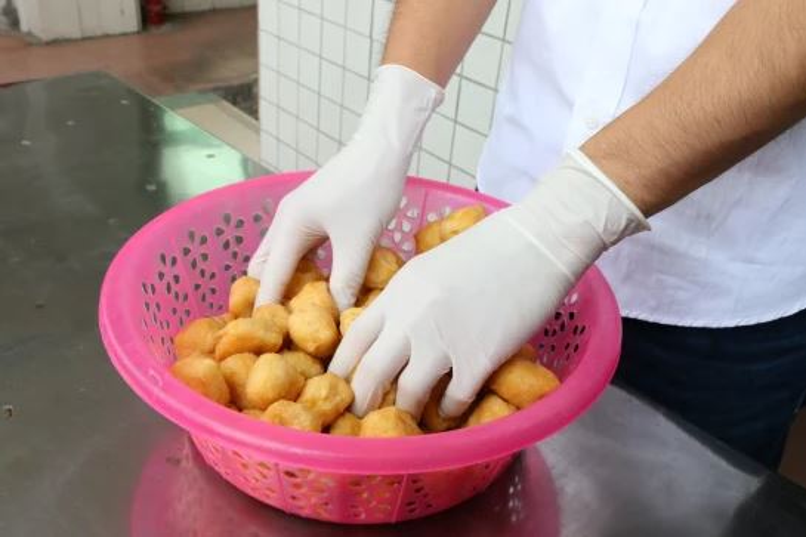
Operator: Depth to the white latex glove @ (x=484, y=290), please.
[1] 95 centimeters [2] 154 centimeters [3] 248 centimeters [4] 400 centimeters
Robot: [1] 95 centimeters
Operator: What width must the gripper clear to close on the white latex glove @ (x=484, y=290)?
[1] 41 centimeters [2] 20 centimeters [3] 9 centimeters
Robot: [3] 9 centimeters
Operator: Next: overall length of the golden fried snack @ (x=247, y=338).
[1] 10 centimeters [2] 5 centimeters
Robot: [2] 5 centimeters
Operator: I'm curious how long the white latex glove @ (x=484, y=290) is.
[1] 26 centimeters [2] 42 centimeters
Robot: [1] 26 centimeters
Operator: Find the real distance, not the image one, between the golden fried snack @ (x=247, y=338) and the white latex glove @ (x=484, y=290).
[1] 33 centimeters [2] 103 centimeters [3] 58 centimeters [4] 19 centimeters
Robot: [4] 19 centimeters
